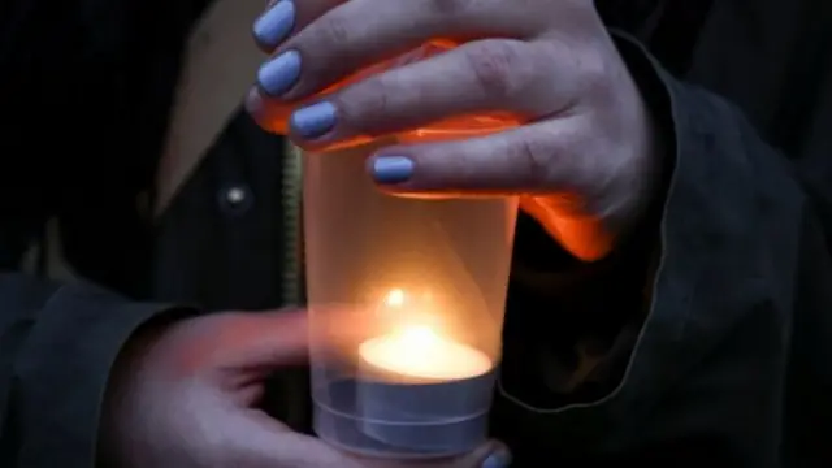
Q1. Judging by the image, how wide do you think the zipper at (291, 225) is, in centimetres? Answer in JSON.
A1. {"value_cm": 0.7}

Q2. Check the length of the candle at (423, 355). [centimetres] Answer in JSON.
A2. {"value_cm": 3.7}

Q3. distance from the clear plastic cup at (401, 311) to the zipper at (291, 225), in centimetres? Answer in JSON.
A3. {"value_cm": 17.1}

Q4. Give me the range from the camera to the clear plastic cup at (401, 311). [centimetres] Answer in JSON.
A4. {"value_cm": 53.5}

